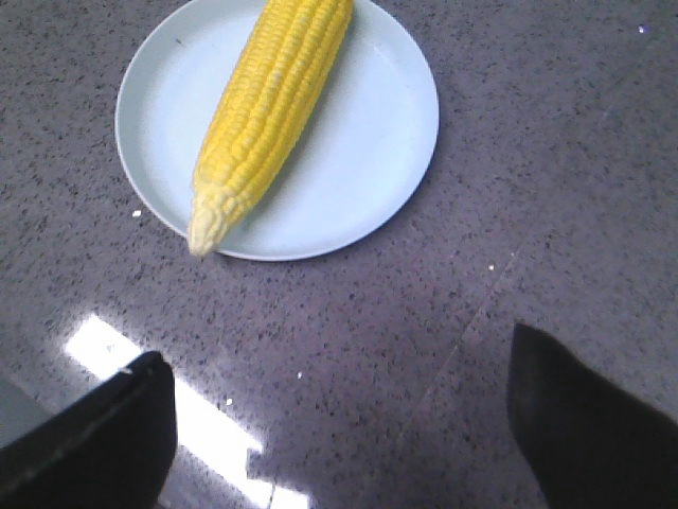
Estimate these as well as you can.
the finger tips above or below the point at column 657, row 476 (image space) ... above
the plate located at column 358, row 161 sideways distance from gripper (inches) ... 0.4 to the right
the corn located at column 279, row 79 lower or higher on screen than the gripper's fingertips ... higher
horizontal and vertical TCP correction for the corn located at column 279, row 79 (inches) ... 1.4 to the left, 2.1 up
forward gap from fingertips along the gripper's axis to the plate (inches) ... 8.4
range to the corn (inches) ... 10.9
